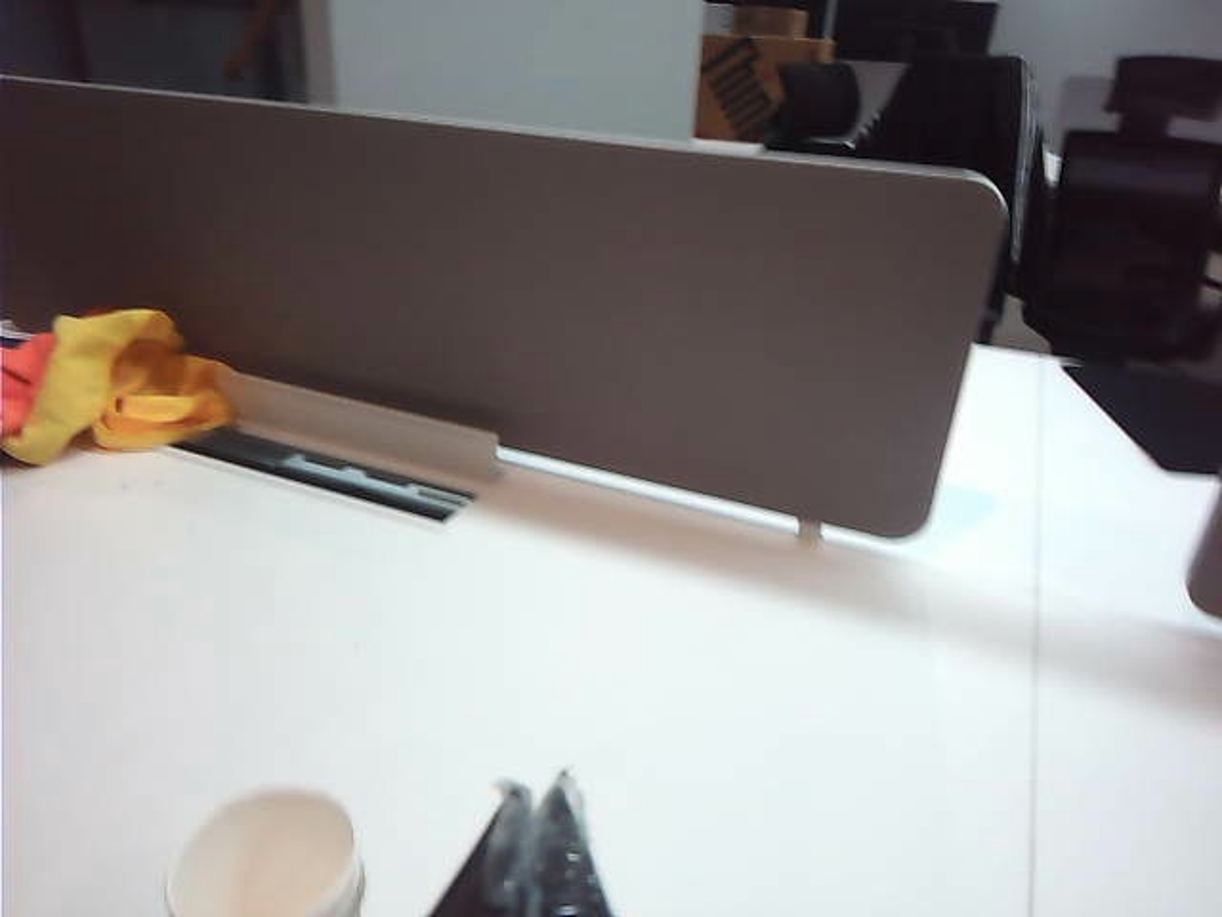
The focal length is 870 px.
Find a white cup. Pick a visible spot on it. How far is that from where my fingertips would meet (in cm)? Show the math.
Where the fingertips would meet: pixel (540, 794), depth: about 9.6 cm
White cup: pixel (273, 854), depth: about 38.5 cm
Ahead = object depth - fingertip depth = 38.5 - 9.6 = 28.9 cm
Right of the fingertips: about -14.4 cm
Down from the fingertips: about 13.9 cm
Distance = sqrt(ahead^2 + right^2 + down^2) = sqrt(28.9^2 + (-14.4)^2 + 13.9^2) = 35.2 cm
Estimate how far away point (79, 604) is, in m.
0.685
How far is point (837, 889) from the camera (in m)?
0.482
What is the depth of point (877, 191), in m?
0.647
